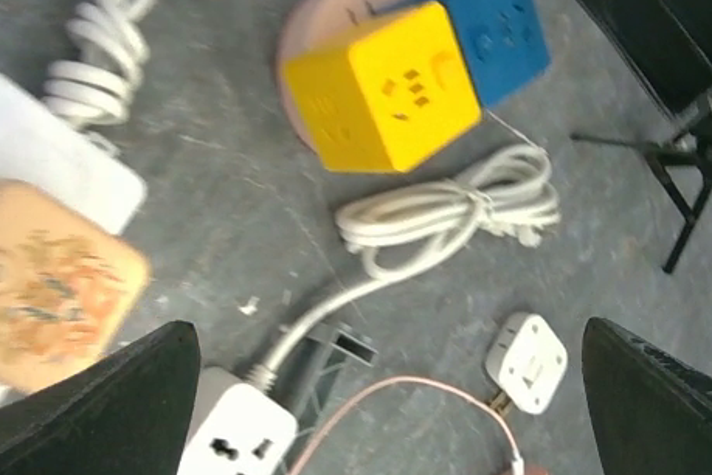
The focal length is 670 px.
Question: Judging by the image, which way, down or up, should the yellow cube seen at 382,92 go to reach the small white socket strip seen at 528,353? Format: JSON
Answer: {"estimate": "down"}

Question: Is the small white socket strip currently left of the gripper? Format: JSON
Answer: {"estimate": false}

Question: The yellow cube seen at 382,92 is fixed in place; which horizontal direction should the small white socket strip be shifted to reach it? Format: JSON
Answer: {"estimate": "left"}

Question: If the robot picked up the small white socket strip and set it down at the yellow cube seen at 382,92, would the object move farther from the camera or closer to the camera? Format: JSON
Answer: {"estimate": "closer"}

